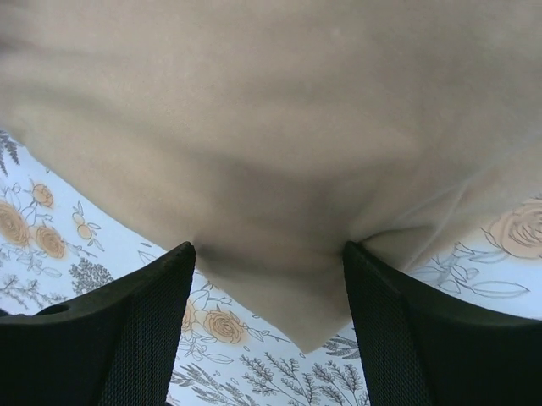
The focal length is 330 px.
**How far does the tan cloth at [268, 133] lie from the point of view of this shot?**
14 cm

**Are the gripper and the tan cloth at [268, 133] aligned to within 2 cm?**
No

